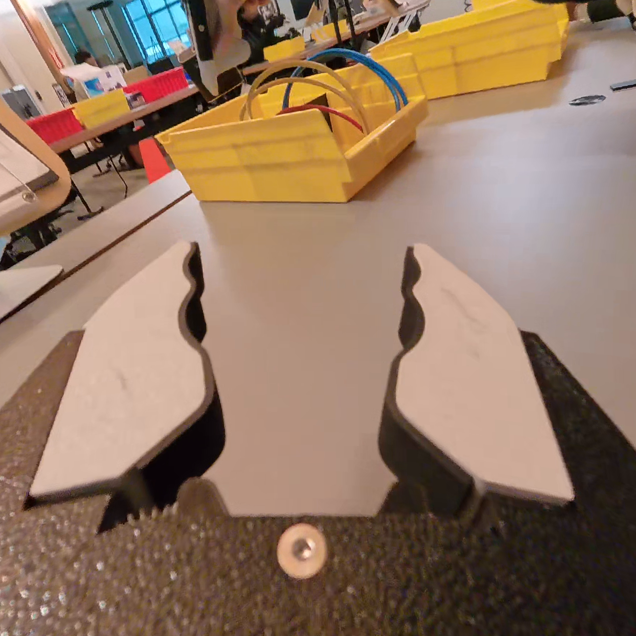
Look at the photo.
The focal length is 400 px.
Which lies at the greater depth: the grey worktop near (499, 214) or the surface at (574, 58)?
the surface at (574, 58)
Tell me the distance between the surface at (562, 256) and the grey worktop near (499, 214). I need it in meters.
0.075 m
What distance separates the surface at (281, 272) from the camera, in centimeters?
34.7 cm
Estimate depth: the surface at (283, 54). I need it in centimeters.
300.8 cm
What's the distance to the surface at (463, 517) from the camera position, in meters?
0.069 m
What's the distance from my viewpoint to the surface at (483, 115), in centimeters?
52.3 cm
